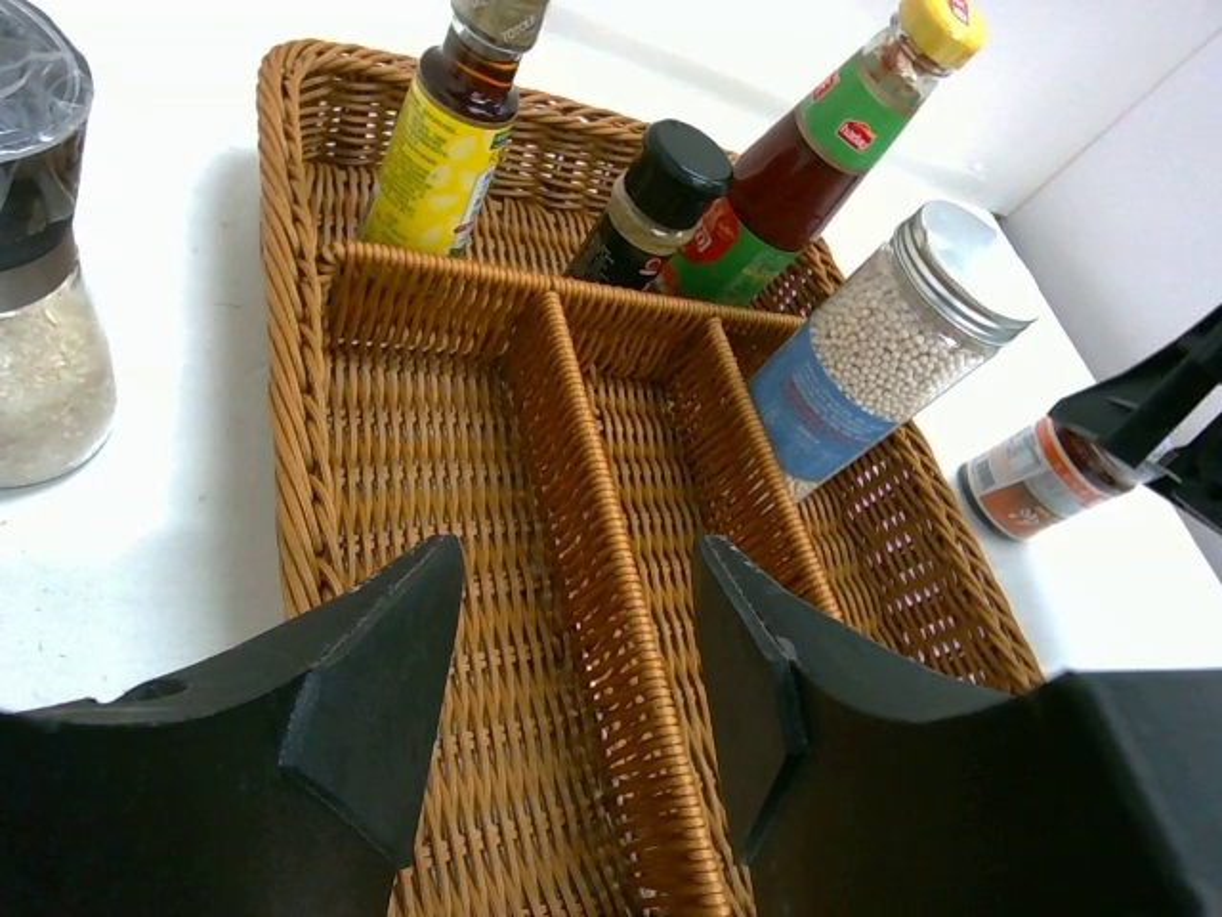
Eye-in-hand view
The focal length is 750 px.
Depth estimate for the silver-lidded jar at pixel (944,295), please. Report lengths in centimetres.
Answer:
about 25.1 centimetres
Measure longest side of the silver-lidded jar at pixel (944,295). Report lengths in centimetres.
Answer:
about 11.5 centimetres
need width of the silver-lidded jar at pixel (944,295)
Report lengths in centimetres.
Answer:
about 5.6 centimetres
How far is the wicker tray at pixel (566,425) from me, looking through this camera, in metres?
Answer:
about 0.283 metres
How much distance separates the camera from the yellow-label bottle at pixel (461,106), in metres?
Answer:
about 0.249 metres
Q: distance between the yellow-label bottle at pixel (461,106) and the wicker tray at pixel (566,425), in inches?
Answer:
about 4.6 inches
